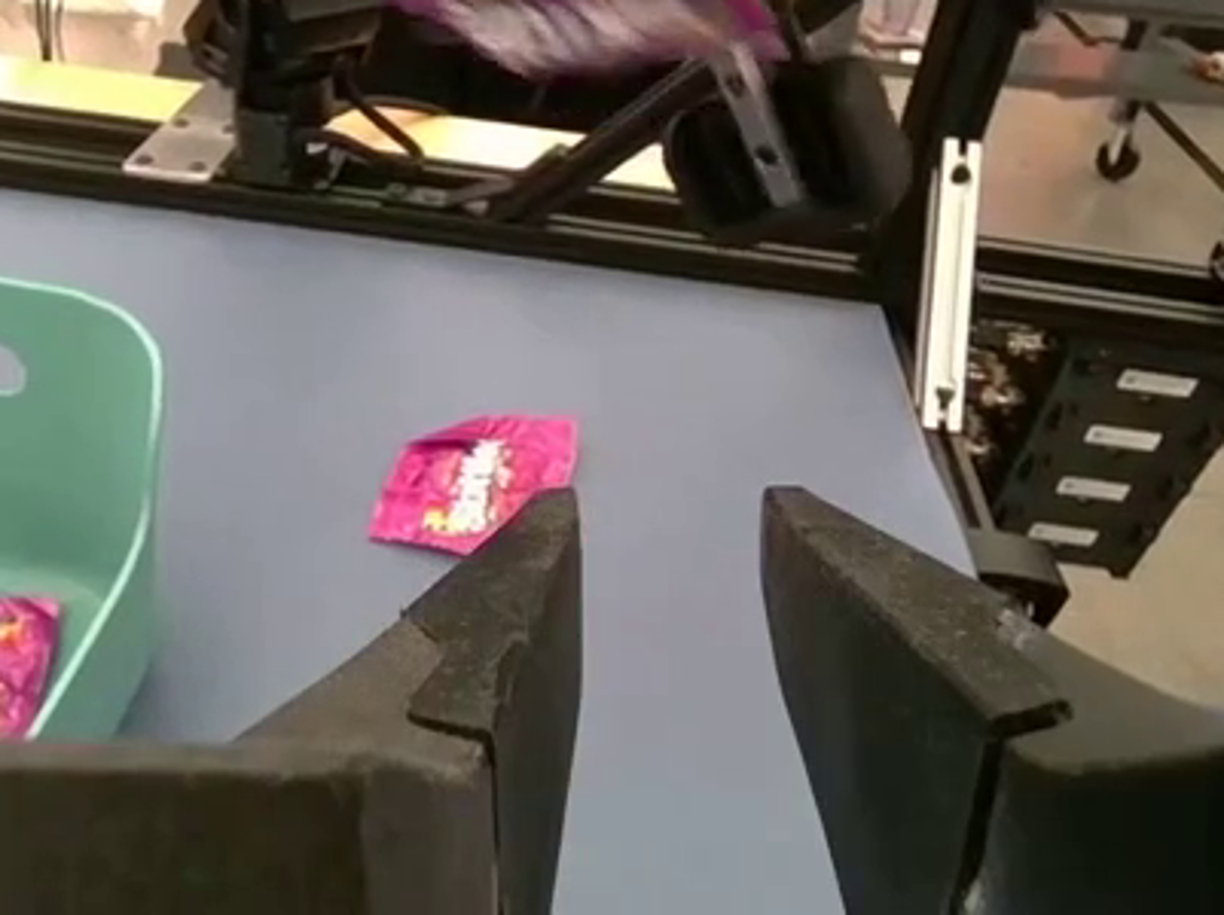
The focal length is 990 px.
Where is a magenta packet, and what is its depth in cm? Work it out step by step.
Location: (471, 471)
Edges: (386, 484), (569, 484)
Size in pixels = 569 - 386 = 183 px
Real size ~ 7.7 cm
Distance = focal length * real size / size in pixels = 990 * 7.7 / 183 = 41.7 cm
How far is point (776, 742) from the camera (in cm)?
34.3
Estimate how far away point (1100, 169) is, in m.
2.869
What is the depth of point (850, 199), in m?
0.253
